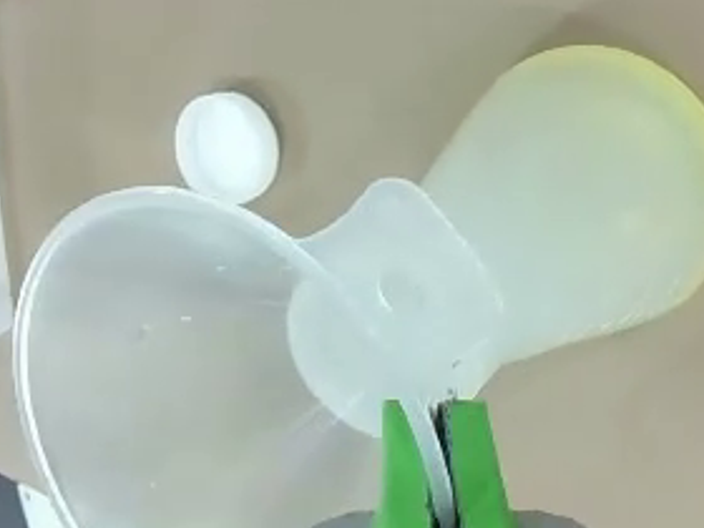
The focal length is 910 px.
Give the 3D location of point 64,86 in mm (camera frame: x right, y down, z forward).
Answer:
(-158, -95, 476)

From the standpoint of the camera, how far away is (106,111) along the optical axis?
46.3 cm

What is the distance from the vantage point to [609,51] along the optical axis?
305 mm

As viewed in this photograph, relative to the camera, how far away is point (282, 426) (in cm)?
19.2

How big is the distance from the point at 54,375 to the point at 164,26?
0.284m

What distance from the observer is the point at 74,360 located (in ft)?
0.586

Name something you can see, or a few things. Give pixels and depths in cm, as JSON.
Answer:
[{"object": "funnel", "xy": [149, 350], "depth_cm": 18.4}]

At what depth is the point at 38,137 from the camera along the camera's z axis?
49.9 cm

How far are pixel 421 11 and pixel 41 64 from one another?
9.45 inches

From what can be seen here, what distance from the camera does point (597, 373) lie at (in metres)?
0.357

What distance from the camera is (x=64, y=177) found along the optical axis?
49.8 centimetres

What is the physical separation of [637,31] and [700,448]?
0.166m

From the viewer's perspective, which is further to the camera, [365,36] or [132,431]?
[365,36]

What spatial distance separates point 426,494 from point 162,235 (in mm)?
74

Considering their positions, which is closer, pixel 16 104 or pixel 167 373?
pixel 167 373

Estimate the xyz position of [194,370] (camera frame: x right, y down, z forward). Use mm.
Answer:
(-33, 22, 188)

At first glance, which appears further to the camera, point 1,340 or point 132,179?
point 1,340

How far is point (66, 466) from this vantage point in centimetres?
18.0
